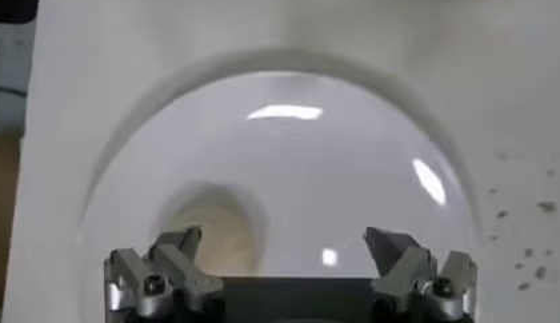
point column 38, row 52 depth value (centimetres):
34.4
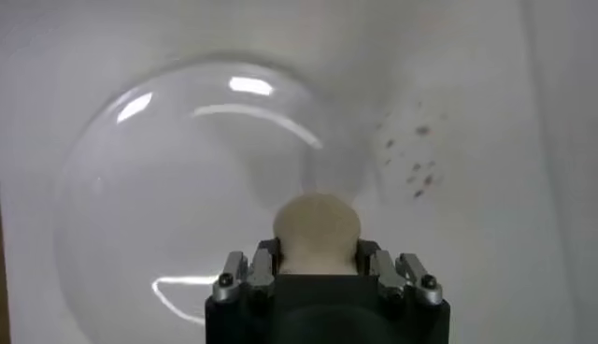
the plate located at column 178, row 188 depth value (centimetres):
31.7
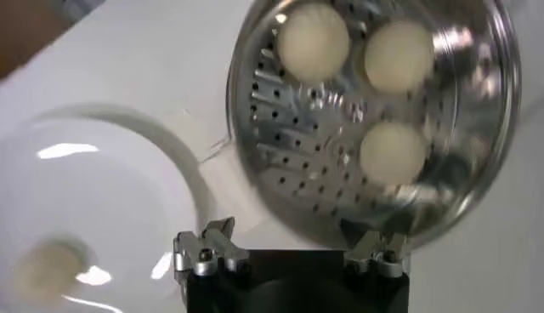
point column 155, row 153 depth value (centimetres):
41.2
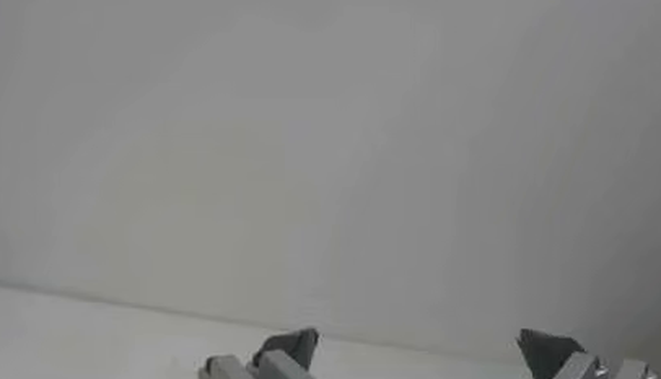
point column 588, row 31 depth value (centimetres):
47.7
